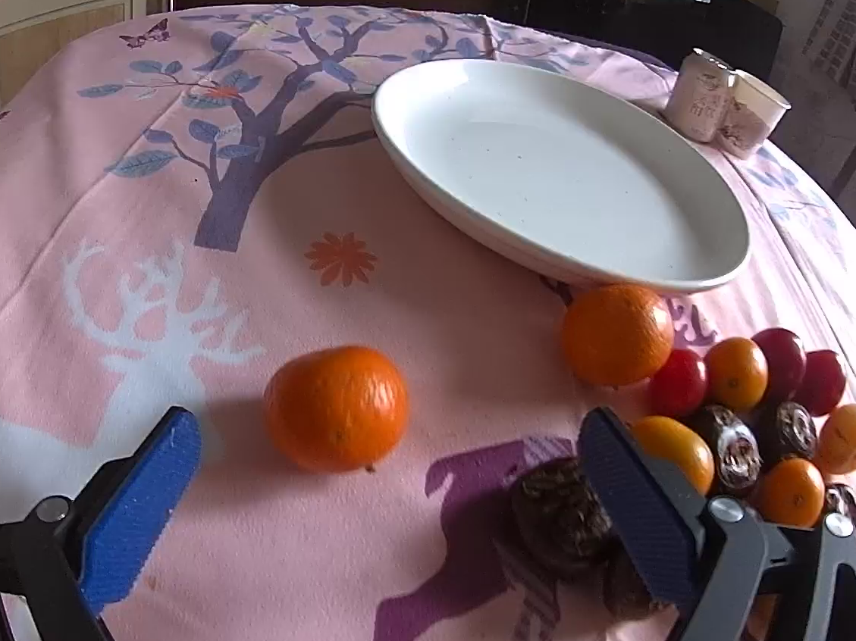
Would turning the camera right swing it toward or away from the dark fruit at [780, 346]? toward
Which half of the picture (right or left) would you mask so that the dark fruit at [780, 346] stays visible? left
